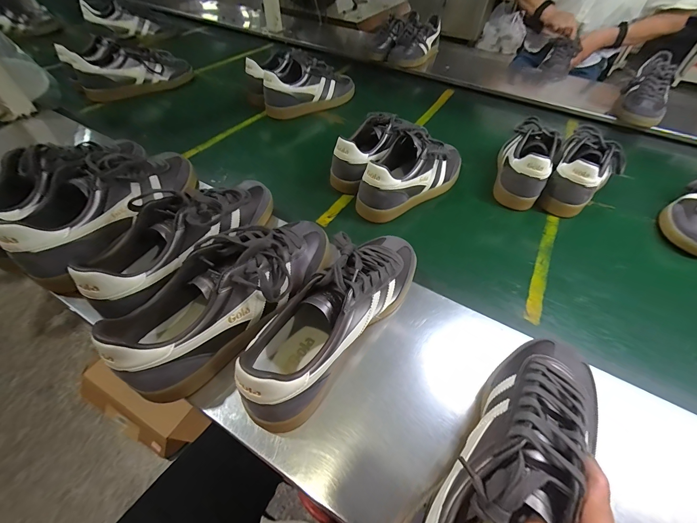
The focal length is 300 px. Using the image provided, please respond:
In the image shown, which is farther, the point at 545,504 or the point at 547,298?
the point at 547,298

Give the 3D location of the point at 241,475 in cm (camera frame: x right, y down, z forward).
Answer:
(-14.9, 30.0, 41.7)

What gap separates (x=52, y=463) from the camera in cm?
87.2

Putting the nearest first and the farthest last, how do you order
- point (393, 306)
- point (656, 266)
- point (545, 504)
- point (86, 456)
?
1. point (545, 504)
2. point (393, 306)
3. point (656, 266)
4. point (86, 456)

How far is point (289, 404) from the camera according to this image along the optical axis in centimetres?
25.0

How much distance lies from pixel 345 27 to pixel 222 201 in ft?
4.479

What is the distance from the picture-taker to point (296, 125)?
80.3cm

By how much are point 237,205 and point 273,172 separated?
0.494 meters

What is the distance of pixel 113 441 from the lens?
0.895 m

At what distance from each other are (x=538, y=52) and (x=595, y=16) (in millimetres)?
175

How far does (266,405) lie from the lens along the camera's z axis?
239mm

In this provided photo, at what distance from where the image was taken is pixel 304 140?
2.774 ft

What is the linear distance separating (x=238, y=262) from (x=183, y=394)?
14.1cm

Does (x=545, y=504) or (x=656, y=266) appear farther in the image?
(x=656, y=266)

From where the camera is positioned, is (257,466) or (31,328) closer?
(257,466)

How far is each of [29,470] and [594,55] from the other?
2282 millimetres

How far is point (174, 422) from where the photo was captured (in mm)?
855

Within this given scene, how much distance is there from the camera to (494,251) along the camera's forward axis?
526 mm

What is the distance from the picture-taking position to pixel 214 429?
42.2 centimetres

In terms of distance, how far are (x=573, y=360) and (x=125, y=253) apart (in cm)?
50.4

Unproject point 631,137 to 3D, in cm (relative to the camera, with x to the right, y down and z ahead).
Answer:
(75.3, -32.9, 79.2)

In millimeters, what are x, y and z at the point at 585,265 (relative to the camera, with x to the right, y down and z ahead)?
(400, 6, 502)

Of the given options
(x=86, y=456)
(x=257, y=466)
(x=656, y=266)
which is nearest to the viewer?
(x=257, y=466)
